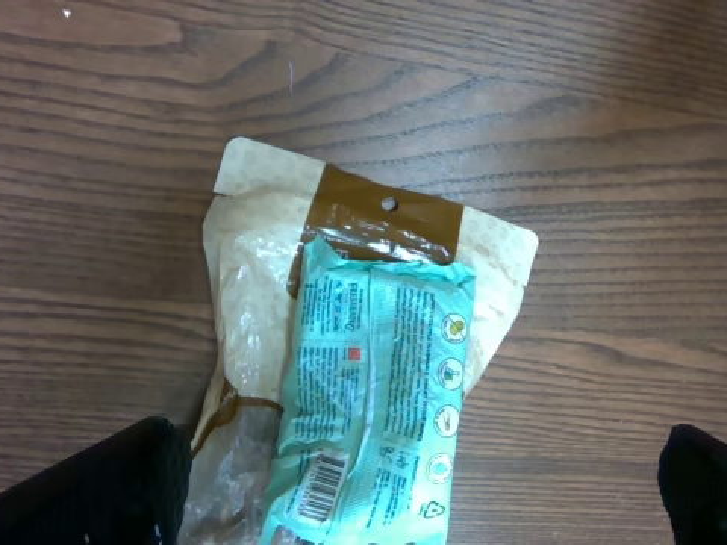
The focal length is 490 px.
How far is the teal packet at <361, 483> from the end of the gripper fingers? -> 117 mm.
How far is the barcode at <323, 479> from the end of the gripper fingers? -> 118 mm.
